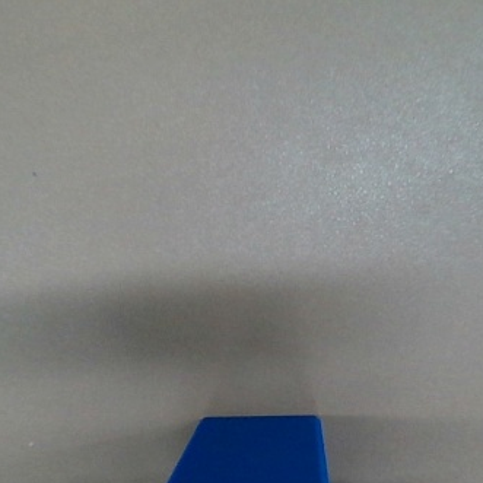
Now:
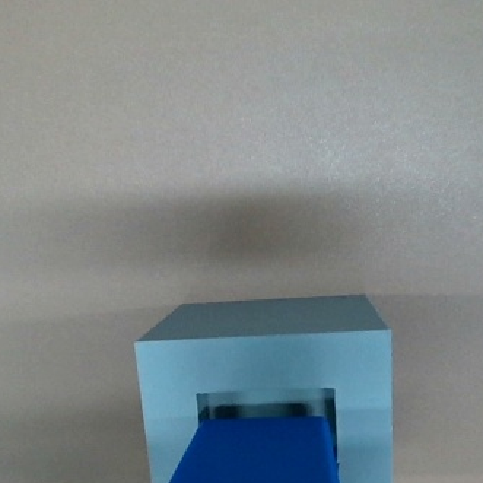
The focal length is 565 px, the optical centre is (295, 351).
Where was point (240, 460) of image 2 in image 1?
moved
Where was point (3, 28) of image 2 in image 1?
out of view
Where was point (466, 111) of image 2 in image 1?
out of view
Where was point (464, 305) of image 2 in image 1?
out of view
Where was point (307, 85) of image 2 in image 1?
out of view
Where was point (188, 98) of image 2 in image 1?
out of view
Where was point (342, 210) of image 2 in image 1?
out of view
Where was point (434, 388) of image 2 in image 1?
out of view
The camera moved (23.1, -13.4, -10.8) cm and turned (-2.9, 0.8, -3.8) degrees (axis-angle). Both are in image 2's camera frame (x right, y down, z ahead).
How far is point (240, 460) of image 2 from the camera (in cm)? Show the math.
Match in image 1: it moved, so can't triangulate
Depth ~ 16.5 cm
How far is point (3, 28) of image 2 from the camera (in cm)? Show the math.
Match in image 1: out of view, so can't triangulate
Depth ~ 24.5 cm
